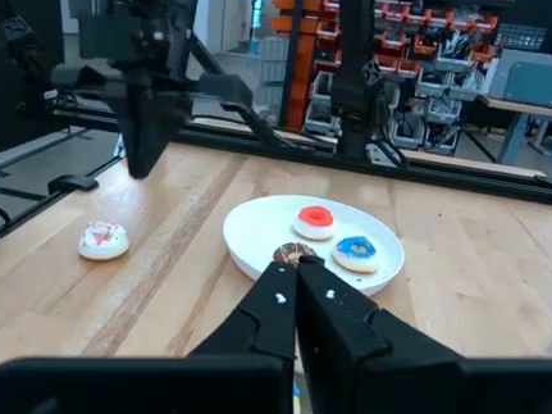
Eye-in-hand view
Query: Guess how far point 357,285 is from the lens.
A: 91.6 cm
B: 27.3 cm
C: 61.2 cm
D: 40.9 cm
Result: D
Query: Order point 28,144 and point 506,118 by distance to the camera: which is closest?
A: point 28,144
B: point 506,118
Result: B
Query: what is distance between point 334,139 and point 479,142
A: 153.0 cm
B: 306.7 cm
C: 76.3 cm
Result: B
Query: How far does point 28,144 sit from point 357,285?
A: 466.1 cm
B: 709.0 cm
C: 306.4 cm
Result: C
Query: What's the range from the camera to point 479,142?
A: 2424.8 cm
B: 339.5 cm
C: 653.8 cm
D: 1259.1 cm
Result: B
